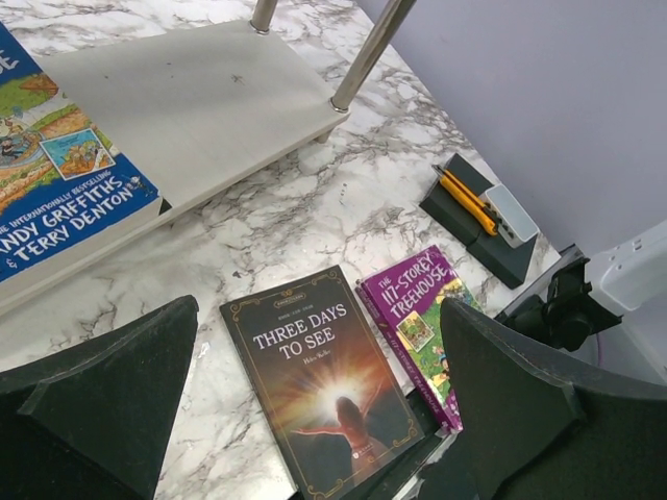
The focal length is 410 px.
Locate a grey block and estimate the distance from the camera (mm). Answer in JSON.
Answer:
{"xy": [511, 214], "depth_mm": 668}

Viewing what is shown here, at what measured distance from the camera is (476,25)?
781 millimetres

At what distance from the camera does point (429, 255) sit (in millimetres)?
543

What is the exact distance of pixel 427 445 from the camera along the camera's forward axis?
1.448 ft

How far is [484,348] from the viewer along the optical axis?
0.105 metres

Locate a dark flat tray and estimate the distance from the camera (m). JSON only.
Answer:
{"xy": [505, 266], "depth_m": 0.629}

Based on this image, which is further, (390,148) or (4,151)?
(390,148)

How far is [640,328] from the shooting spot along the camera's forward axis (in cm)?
74.4

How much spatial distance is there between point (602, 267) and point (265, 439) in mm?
409

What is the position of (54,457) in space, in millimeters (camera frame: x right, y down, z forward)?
(-51, 37, 74)

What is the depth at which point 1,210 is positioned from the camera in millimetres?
269

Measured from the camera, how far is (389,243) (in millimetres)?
571

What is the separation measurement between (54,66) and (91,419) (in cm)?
43.2

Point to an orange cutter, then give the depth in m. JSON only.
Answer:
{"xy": [464, 198], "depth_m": 0.643}

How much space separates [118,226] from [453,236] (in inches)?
19.16

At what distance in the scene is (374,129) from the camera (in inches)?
27.33

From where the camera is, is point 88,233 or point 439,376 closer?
point 88,233

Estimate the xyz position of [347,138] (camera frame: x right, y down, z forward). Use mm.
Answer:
(17, -186, 648)

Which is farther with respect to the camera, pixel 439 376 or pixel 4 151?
pixel 439 376

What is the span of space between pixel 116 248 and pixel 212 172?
12.3 centimetres
